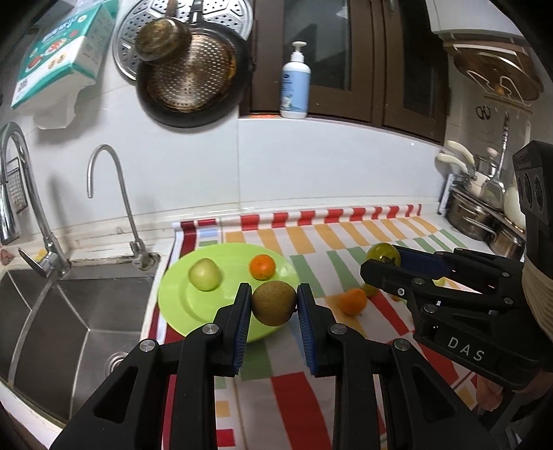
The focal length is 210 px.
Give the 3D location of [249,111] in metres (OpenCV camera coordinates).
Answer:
(-0.057, -0.288, 0.435)

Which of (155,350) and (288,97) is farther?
(288,97)

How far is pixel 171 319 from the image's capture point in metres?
0.246

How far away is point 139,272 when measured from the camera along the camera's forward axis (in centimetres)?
37.1

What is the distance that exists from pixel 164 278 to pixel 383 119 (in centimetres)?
67.9

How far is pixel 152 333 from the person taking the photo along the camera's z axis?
24.3 cm

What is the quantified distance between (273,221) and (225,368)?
0.437 metres

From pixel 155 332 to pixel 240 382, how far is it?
14.1 cm

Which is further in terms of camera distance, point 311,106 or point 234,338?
point 311,106

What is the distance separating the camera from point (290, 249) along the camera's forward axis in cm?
43.1

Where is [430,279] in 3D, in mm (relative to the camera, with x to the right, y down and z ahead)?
(94, 26, 100)

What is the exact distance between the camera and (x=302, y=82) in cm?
36.2

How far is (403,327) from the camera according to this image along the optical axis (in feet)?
0.849

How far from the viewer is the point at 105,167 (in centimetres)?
34.7

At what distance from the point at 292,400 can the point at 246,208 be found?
1.309ft

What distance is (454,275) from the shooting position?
0.375ft

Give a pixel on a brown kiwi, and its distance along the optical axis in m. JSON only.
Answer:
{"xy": [274, 303], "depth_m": 0.105}
